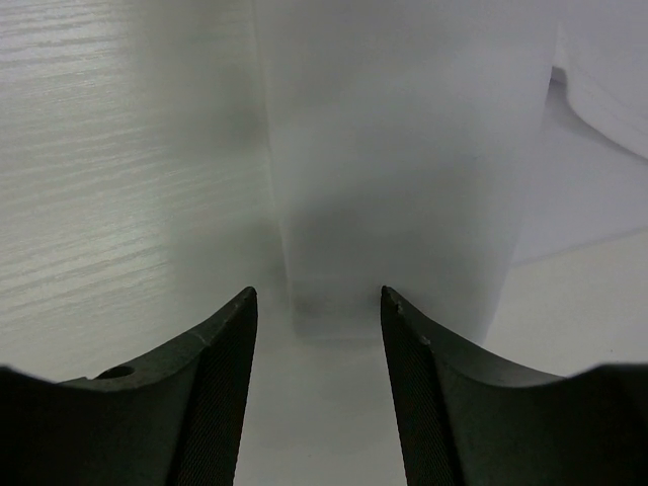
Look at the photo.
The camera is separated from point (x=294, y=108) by 5.8 inches.
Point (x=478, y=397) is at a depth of 2.3 inches.
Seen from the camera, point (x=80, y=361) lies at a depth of 6.0 inches.
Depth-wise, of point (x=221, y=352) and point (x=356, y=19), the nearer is point (x=221, y=352).
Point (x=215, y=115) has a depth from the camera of 5.7 inches.
